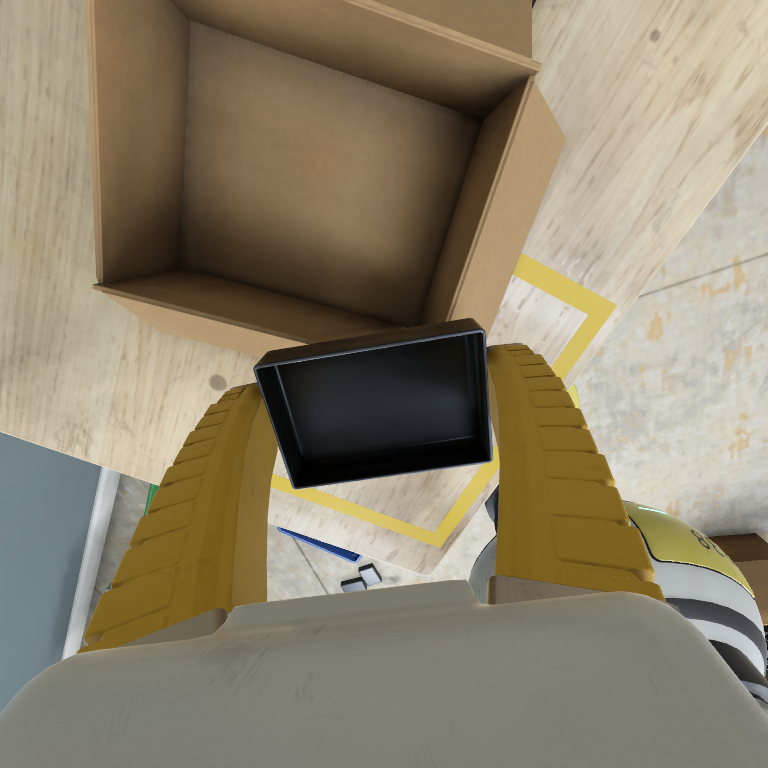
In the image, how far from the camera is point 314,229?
0.860 ft

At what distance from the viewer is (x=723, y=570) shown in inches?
14.90

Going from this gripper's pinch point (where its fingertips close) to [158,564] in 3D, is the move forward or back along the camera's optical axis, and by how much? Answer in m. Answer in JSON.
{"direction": "back", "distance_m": 0.095}

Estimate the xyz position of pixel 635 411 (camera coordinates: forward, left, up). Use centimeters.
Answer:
(121.1, -83.0, -9.1)

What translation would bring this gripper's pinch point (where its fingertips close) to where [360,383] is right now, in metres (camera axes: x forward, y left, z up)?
(0.004, 0.008, 0.005)

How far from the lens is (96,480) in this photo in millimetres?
1173

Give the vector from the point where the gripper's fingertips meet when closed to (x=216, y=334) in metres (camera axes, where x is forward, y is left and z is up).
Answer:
(0.063, 0.103, 0.036)

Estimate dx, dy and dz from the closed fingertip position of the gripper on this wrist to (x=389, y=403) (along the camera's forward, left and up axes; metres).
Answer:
(0.008, -0.005, -0.005)

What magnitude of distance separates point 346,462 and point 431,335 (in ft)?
0.263

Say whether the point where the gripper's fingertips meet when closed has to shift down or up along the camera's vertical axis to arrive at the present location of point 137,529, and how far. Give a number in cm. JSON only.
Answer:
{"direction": "down", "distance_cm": 2.9}

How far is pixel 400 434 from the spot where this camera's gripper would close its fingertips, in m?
0.028

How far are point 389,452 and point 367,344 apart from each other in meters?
0.064

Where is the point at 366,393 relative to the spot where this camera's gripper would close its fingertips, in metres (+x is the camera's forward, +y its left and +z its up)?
(0.006, 0.006, 0.000)

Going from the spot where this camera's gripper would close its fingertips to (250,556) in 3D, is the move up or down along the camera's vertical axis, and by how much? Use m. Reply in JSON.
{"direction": "down", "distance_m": 0.037}

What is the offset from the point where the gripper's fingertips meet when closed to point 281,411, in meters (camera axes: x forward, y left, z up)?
(0.003, 0.045, -0.008)

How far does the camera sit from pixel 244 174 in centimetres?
24.8

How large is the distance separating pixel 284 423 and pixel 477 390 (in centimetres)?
9.2

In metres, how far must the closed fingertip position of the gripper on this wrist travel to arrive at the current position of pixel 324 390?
0.026

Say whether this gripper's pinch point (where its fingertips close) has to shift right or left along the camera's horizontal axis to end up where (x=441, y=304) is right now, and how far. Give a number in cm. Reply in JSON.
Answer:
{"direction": "right", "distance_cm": 3.8}

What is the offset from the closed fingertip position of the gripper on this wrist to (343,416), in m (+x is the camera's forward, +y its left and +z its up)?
(0.011, 0.017, -0.011)
